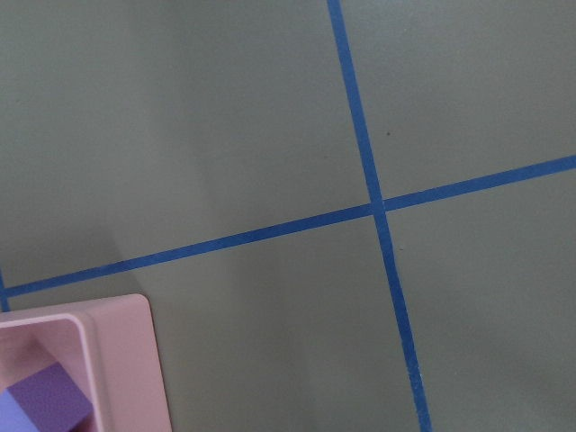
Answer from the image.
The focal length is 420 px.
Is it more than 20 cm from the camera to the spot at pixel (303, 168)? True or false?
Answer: True.
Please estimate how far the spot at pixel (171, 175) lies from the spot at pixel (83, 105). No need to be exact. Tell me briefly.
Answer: ~11 cm
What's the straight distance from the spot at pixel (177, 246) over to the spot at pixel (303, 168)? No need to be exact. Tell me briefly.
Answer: Estimated: 14 cm.
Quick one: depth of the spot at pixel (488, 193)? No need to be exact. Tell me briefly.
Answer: Around 33 cm.
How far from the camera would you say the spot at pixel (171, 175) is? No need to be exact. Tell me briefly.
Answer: Depth: 39 cm.
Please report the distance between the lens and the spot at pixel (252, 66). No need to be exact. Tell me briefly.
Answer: Maybe 36 cm.
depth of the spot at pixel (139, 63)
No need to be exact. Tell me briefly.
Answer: Roughly 39 cm from the viewpoint.
